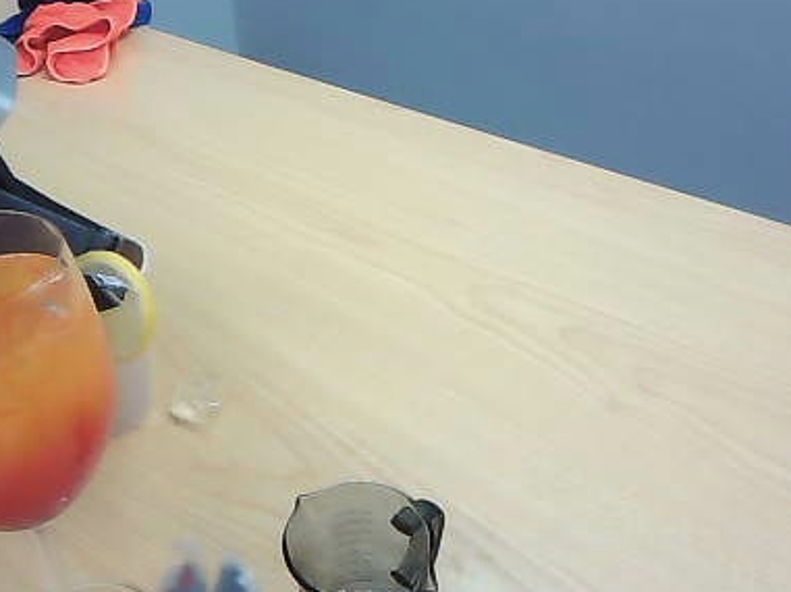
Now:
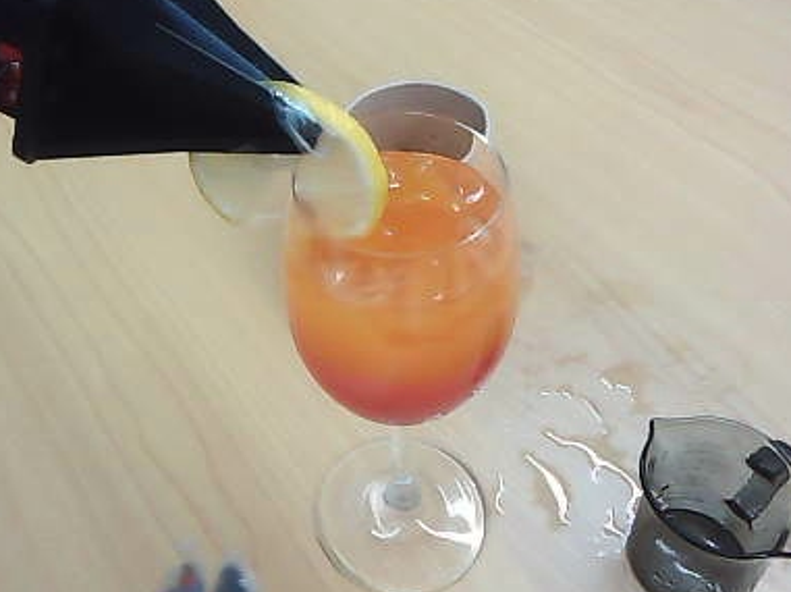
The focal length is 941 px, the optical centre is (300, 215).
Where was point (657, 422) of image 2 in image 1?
[302, 497]
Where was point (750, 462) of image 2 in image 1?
[395, 522]
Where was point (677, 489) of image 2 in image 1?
[343, 570]
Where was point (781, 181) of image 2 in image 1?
[442, 291]
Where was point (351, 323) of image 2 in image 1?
out of view
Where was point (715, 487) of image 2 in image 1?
[380, 562]
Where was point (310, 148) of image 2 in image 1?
moved
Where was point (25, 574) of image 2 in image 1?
out of view
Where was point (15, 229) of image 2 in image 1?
out of view
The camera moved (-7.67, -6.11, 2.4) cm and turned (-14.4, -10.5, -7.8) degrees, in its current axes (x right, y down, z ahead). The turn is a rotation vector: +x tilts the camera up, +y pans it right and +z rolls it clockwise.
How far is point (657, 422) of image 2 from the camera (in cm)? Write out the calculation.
Match in image 1: (302, 497)
Lens distortion: small
With the camera's turn undone = (302, 497) rotated by (14.4, 10.5, 7.8) degrees = (451, 264)
Disparity in x = 451 − 657 = -206 px
Pixels from centre = 451 − 300 = 151 px
Depth = (focal length × move right − pixels from centre × move ahead) ÷ disparity = (941 × (-7.67) − 151 × 2.4) ÷ (-206) = (-7217.47 − 362.4) ÷ (-206) = -7579.87 ÷ (-206) = 36.8 cm
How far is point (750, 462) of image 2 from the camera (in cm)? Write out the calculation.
Match in image 1: (395, 522)
Lens distortion: small
With the camera's turn undone = (395, 522) rotated by (14.4, 10.5, 7.8) degrees = (539, 302)
Disparity in x = 539 − 750 = -211 px
Pixels from centre = 539 − 300 = 239 px
Depth = (focal length × move right − pixels from centre × move ahead) ÷ disparity = (941 × (-7.67) − 239 × 2.4) ÷ (-211) = (-7217.47 − 573.6) ÷ (-211) = -7791.07 ÷ (-211) = 36.9 cm
